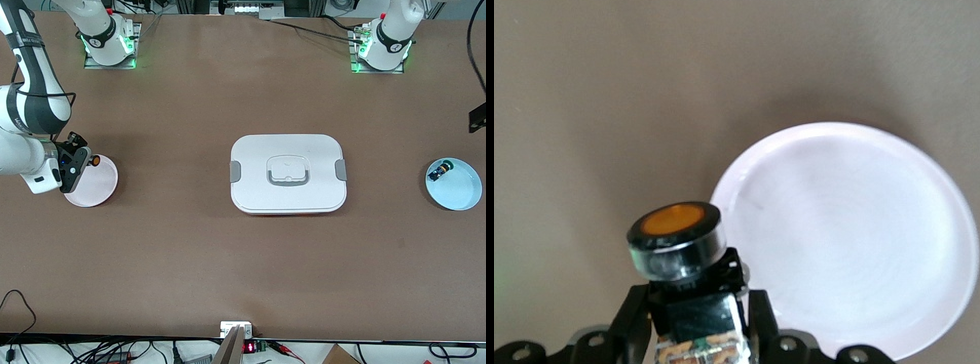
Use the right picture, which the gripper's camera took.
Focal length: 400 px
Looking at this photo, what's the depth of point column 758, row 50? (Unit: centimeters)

Around 28.0 centimeters.

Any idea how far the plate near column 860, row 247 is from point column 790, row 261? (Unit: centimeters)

Around 5.4 centimeters.

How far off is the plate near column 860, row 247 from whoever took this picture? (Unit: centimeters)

Around 29.2 centimeters.

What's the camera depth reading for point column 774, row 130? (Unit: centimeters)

Around 29.2 centimeters.

